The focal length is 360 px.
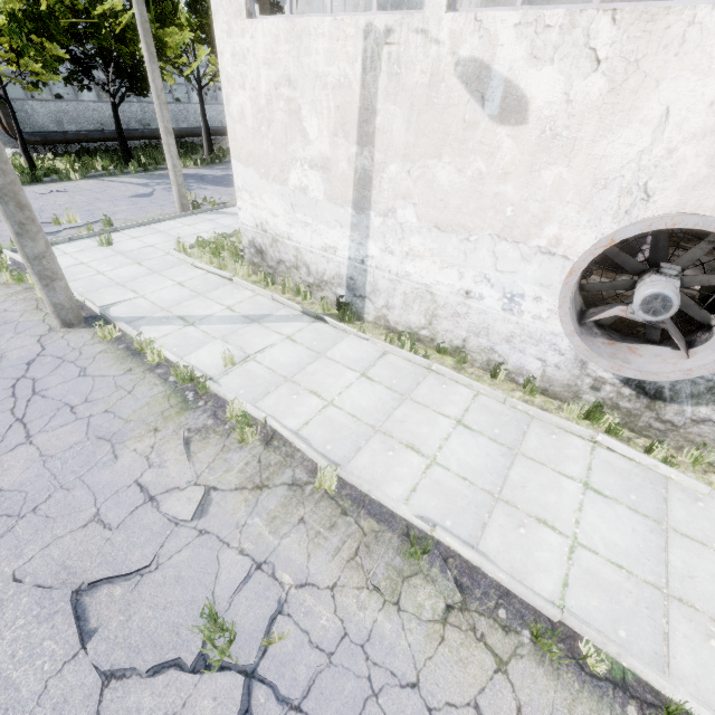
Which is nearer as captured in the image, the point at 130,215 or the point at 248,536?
the point at 248,536

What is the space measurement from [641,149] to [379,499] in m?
5.62

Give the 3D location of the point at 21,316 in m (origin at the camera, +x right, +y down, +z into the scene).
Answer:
(-7.37, -0.90, 7.85)

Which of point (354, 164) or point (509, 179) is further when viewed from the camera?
point (354, 164)

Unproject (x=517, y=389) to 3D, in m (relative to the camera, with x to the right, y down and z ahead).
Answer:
(3.11, 0.62, 6.93)

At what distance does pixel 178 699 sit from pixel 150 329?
6581 mm

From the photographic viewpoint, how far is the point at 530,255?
5.83 metres

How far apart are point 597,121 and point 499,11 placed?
192 cm

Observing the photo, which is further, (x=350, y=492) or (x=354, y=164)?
(x=354, y=164)

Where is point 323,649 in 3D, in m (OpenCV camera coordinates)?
(-0.34, 2.89, 3.54)

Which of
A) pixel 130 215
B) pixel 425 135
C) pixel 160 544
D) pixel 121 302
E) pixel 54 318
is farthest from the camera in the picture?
pixel 130 215

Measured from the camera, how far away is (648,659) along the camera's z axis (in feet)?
11.9

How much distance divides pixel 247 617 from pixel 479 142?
694 centimetres

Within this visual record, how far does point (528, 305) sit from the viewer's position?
621 centimetres

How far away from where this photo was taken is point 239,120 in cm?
800

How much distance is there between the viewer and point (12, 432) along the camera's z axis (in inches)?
211

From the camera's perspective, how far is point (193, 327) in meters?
7.92

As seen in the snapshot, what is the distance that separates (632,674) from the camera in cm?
353

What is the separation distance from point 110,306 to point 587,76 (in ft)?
32.3

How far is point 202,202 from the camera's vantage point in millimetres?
15695

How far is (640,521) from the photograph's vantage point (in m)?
4.86

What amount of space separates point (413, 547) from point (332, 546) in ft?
3.23

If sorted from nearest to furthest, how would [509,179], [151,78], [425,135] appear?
[509,179]
[425,135]
[151,78]
